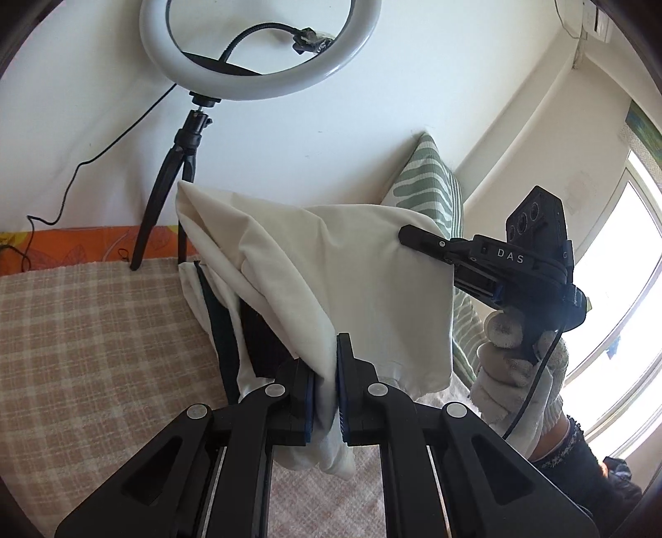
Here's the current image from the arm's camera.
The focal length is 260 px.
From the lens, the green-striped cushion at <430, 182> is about 615 millimeters away.
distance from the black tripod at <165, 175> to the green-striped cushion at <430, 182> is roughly 617 millimeters
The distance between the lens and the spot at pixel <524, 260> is 131 millimeters.
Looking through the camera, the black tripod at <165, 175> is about 239 millimeters away.
